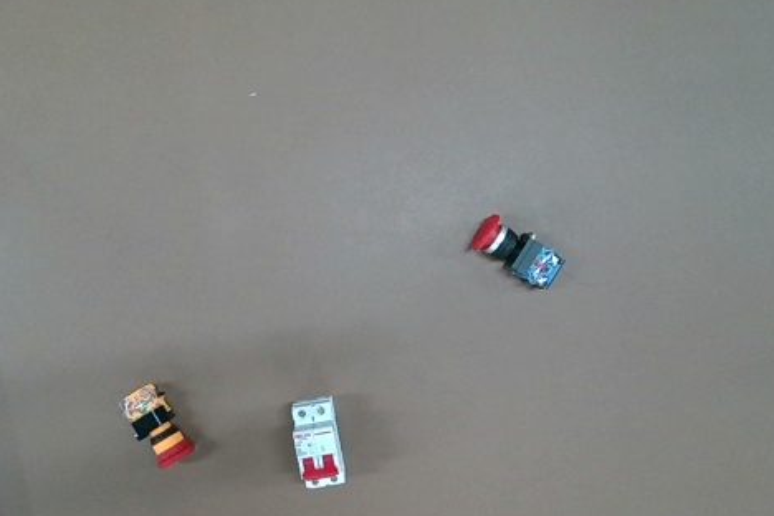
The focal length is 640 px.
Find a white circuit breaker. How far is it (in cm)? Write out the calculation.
Pixel: (316, 442)
Edges: (310, 401), (324, 487)
Size in pixels = √((324 - 310)² + (487 - 401)²) = 87 px
Physical size ≈ 7.7 cm
Depth = focal length × physical size / size in pixels = 640 × 7.7 / 87 = 56.6 cm
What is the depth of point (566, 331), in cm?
61.0
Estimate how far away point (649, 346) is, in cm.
61.0
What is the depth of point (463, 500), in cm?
62.7
